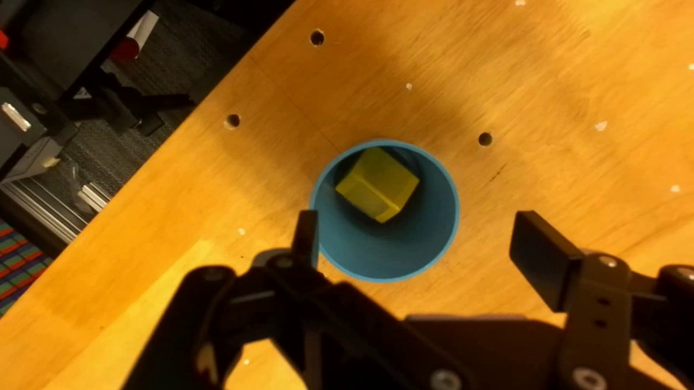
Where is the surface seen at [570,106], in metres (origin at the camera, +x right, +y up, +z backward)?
(0.143, 0.058, -0.256)

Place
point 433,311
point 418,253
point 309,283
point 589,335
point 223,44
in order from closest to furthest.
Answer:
1. point 589,335
2. point 309,283
3. point 418,253
4. point 433,311
5. point 223,44

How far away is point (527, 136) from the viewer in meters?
0.263

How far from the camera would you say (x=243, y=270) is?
299mm

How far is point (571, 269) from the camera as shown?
0.125 metres

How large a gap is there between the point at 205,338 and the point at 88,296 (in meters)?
0.287

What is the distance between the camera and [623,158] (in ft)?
0.862

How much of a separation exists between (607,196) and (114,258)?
14.05 inches

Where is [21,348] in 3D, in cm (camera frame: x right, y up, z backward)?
(-26.7, -12.5, -32.7)

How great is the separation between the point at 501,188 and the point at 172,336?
0.779ft

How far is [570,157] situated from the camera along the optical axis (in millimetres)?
264

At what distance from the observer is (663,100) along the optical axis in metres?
0.252

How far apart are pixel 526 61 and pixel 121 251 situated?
314 millimetres

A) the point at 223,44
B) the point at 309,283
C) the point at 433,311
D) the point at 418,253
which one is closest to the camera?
the point at 309,283

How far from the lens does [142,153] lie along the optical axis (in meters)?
0.970

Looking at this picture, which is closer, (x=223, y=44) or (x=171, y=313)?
(x=171, y=313)

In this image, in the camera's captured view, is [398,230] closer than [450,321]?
No

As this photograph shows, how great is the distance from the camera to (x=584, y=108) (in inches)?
10.07

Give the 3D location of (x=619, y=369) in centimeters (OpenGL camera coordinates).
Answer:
(4.9, -3.1, -7.2)

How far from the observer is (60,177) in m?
1.002

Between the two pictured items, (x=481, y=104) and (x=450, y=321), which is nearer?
(x=450, y=321)

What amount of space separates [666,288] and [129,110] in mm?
402

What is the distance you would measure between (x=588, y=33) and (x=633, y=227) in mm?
135
